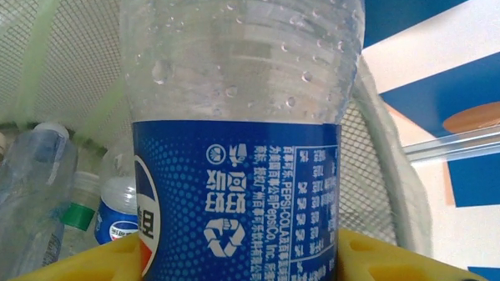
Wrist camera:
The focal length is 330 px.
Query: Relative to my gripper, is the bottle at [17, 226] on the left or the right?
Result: left
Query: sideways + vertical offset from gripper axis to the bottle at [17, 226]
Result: 0.157 m to the left / 0.091 m down
